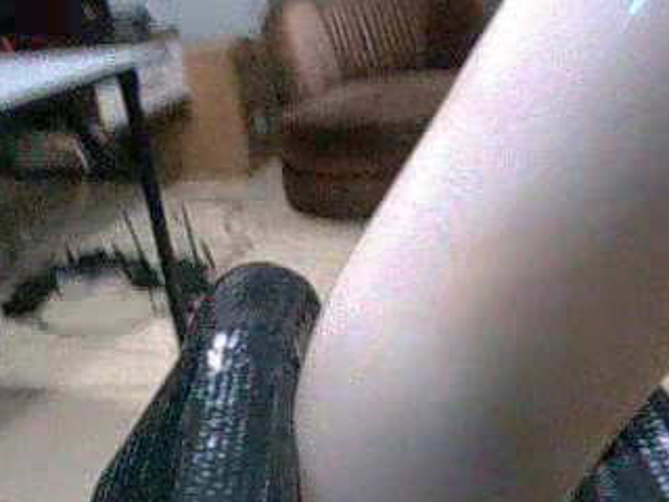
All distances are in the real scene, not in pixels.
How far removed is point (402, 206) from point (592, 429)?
0.021 meters

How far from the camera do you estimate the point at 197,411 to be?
0.067m

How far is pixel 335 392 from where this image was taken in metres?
0.065

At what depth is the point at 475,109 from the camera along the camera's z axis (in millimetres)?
61

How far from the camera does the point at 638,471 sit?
0.062m

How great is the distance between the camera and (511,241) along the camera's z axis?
57 mm

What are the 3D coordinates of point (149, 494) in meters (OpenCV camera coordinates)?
(-0.013, 0.017, 0.061)

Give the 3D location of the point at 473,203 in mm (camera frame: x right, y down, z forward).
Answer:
(10, -3, 59)

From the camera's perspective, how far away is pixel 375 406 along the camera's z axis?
0.063 meters

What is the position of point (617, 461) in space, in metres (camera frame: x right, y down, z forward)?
(0.021, 0.015, 0.063)

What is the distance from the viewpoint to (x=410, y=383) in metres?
0.061

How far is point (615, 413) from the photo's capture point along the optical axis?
0.061 m

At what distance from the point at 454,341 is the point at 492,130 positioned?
0.049ft

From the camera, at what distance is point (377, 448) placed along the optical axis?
63 millimetres
